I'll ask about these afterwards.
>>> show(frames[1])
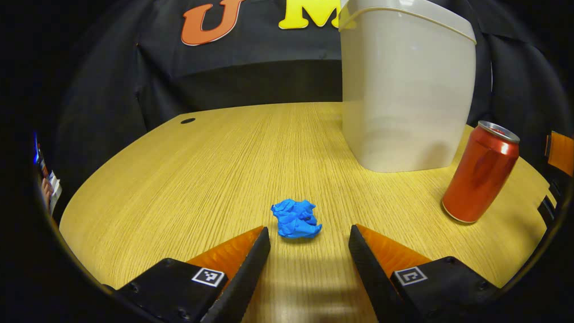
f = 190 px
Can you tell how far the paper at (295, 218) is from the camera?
approx. 0.132 m
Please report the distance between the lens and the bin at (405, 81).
approx. 0.145 m
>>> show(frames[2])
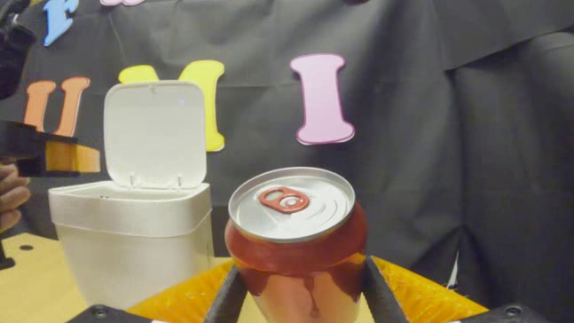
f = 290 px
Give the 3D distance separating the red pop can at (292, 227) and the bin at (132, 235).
approx. 0.237 m
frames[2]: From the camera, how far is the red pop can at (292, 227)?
approx. 0.103 m
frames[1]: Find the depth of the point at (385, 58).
approx. 0.138 m
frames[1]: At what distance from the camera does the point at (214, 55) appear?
approx. 0.520 m
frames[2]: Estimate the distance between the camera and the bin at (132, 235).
approx. 0.261 m
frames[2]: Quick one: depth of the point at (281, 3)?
approx. 0.802 m
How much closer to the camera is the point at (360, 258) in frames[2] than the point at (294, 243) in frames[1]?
0.021 m
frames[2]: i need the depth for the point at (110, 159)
approx. 0.421 m
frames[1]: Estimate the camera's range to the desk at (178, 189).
approx. 0.208 m
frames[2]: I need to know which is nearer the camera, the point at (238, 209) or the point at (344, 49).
the point at (238, 209)
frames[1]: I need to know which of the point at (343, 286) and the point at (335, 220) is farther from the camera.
the point at (335, 220)
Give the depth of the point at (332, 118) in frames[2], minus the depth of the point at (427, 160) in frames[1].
0.563 m
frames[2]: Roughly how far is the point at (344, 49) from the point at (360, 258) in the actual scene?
approx. 0.798 m
